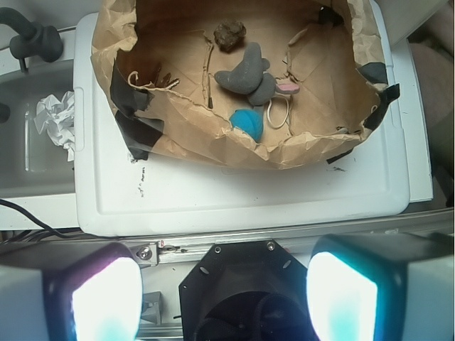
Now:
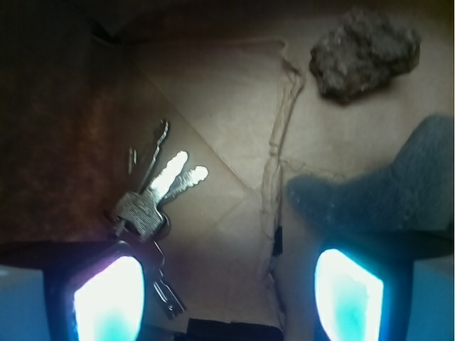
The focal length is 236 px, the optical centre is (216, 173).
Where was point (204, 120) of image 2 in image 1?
[177, 61]
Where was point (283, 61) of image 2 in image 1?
[204, 37]
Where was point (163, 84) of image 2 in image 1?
[158, 49]
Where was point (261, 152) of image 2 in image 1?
[200, 70]
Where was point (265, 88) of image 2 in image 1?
[199, 48]
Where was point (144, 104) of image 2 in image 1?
[150, 57]
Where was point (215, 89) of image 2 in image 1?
[180, 50]
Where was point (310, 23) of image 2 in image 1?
[213, 25]
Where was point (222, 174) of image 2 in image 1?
[186, 81]
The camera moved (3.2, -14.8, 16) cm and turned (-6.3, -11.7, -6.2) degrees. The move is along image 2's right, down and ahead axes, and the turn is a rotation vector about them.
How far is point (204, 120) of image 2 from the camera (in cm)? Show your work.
Match in image 1: (177, 61)
Lens distortion: small
Without the rotation = (177, 61) rotated by (6.3, 11.7, 6.2) degrees = (239, 27)
Disparity in y = 27 - 120 = -93 px
Pixels from centre = 27 - 173 = -146 px
Depth = (focal length * move down - pixels from centre * move ahead) / disparity = (236 * (-14.8) - (-146) * 16) / (-93) = (-3492.8 - (-2336)) / (-93) = -1156.8 / (-93) = 12.4 cm
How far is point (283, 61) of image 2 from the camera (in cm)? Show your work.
Match in image 1: (204, 37)
Lens distortion: small
Without the rotation = (204, 37) rotated by (6.3, 11.7, 6.2) degrees = (271, -1)
Disparity in y = -1 - 61 = -62 px
Pixels from centre = -1 - 173 = -174 px
Depth = (focal length * move down - pixels from centre * move ahead) / disparity = (236 * (-14.8) - (-174) * 16) / (-62) = (-3492.8 - (-2784)) / (-62) = -708.8 / (-62) = 11.4 cm
